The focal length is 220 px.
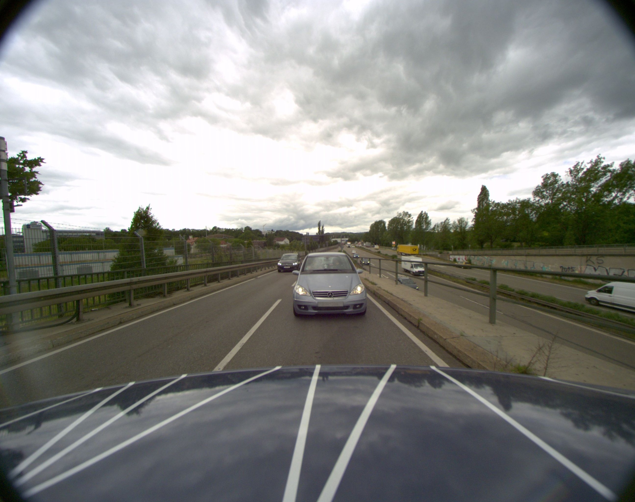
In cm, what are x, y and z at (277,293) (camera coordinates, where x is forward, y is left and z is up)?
(946, 175, -170)

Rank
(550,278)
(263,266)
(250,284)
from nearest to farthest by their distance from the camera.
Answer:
(250,284) → (263,266) → (550,278)

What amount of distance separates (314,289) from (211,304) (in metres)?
4.51

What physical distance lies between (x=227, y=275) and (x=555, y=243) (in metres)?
70.9

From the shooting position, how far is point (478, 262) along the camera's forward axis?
50161mm

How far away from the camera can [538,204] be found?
53.6 m

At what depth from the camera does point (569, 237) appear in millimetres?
40562

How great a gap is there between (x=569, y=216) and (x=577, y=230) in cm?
660

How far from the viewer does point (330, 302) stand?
4.94 m

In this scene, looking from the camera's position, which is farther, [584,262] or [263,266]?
[584,262]

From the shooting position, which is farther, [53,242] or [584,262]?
[584,262]

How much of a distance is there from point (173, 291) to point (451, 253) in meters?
80.7

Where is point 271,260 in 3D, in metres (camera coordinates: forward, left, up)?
(25.57, 5.40, -0.77)

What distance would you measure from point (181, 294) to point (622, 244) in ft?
185

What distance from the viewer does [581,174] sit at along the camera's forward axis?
40380mm

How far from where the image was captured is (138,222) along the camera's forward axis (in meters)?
10.8

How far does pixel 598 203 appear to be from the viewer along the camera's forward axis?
40.3 m

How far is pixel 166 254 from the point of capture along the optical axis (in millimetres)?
8995

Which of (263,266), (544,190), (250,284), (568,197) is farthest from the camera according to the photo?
(544,190)

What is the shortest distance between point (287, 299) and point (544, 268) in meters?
45.0

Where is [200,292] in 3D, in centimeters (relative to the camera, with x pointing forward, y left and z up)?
(922, 490, -162)

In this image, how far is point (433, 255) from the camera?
236 feet

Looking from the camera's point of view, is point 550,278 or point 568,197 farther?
point 568,197
